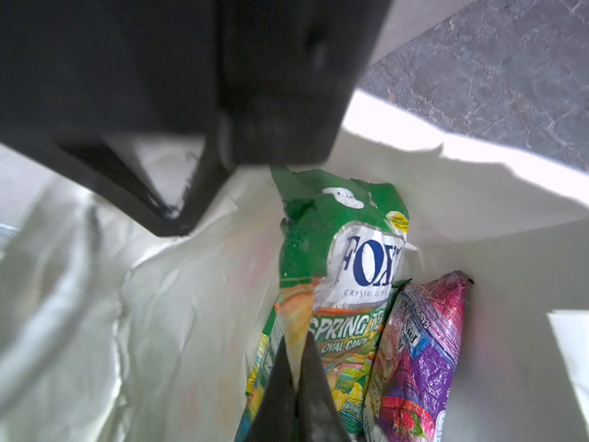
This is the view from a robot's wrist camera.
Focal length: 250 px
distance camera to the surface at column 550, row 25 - 28.1 centimetres
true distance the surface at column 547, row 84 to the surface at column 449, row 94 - 9.9 centimetres
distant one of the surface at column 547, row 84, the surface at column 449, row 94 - the surface at column 449, row 94
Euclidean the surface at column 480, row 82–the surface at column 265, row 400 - 41.0 centimetres
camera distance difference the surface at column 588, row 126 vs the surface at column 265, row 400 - 16.2 centimetres
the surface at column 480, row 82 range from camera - 31.1 centimetres
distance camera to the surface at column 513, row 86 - 28.5 centimetres
